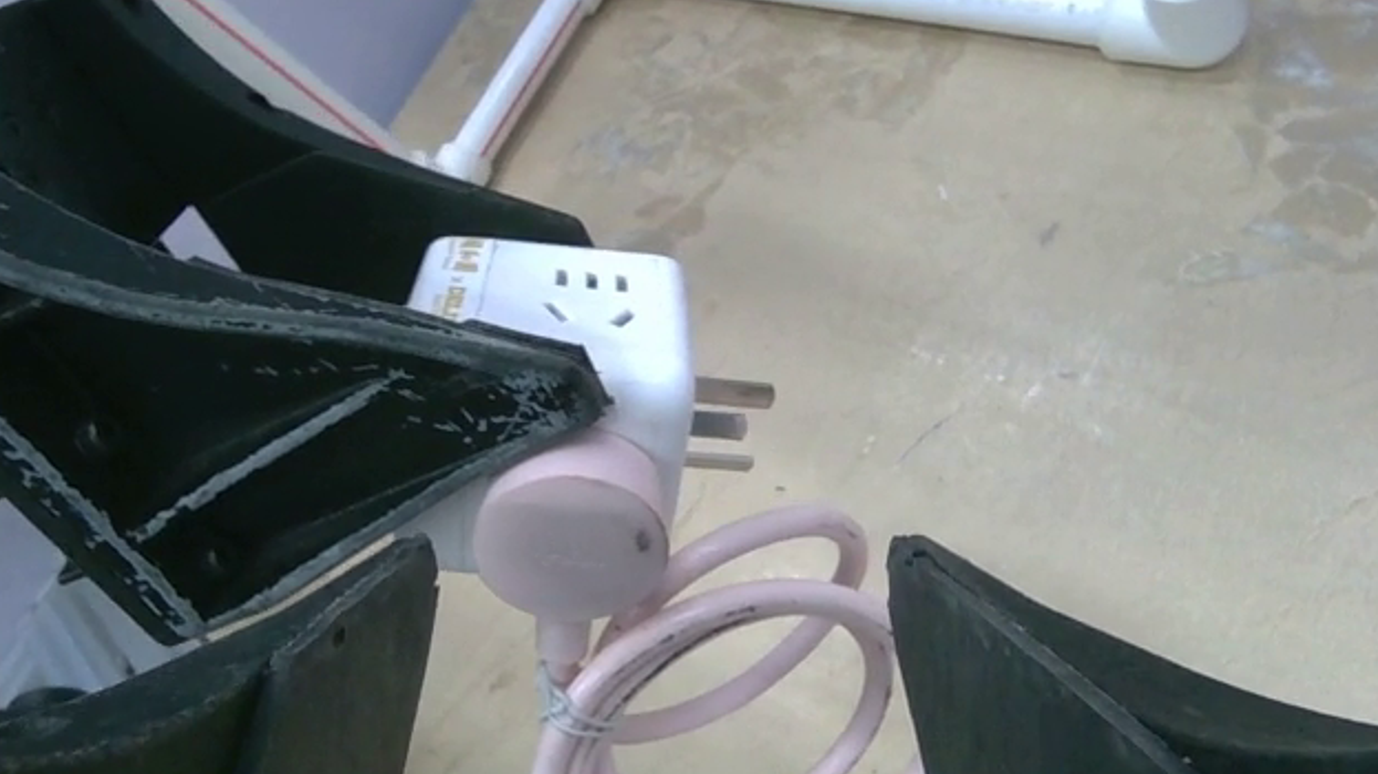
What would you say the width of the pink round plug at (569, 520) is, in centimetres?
3.7
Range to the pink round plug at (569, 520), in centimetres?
17.2
